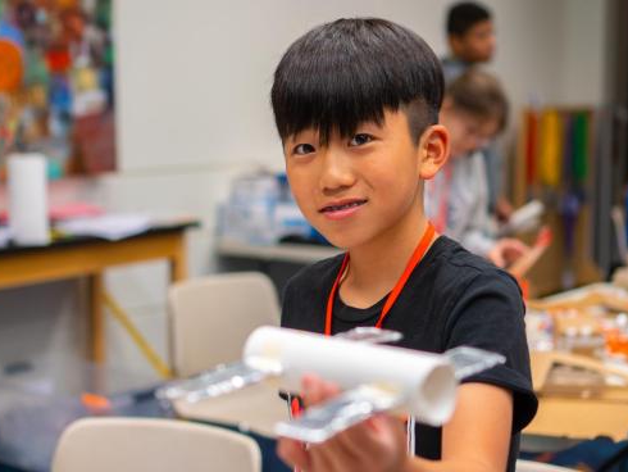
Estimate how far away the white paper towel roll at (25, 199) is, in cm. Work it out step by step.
Edge pixels: (26, 153), (30, 245)
True span ≈ 32.5 cm
Span in the image = √((30 − 26)² + (245 − 153)²) = 92 px
Focal length ≈ 970 px
Distance from the camera = focal length × true span ÷ span in the image = 970 × 32.5 ÷ 92 = 342.7 cm
